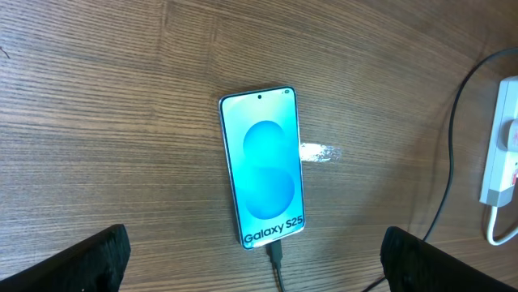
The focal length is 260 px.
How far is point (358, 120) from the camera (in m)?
0.282
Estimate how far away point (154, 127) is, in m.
0.197
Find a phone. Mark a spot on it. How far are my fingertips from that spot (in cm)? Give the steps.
Where the fingertips would meet: pixel (256, 239), depth ≈ 9.5 cm
Phone: pixel (260, 117), depth ≈ 22.2 cm
Forward = object depth - fingertip depth = 22.2 - 9.5 = 12.7 cm
Right of the fingertips ≈ 0.2 cm
Down from the fingertips ≈ -5.9 cm
Distance = √(forward² + right² + down²) = √(12.7² + 0.2² + (-5.9)²) = 14.0 cm
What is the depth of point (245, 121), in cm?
21.8
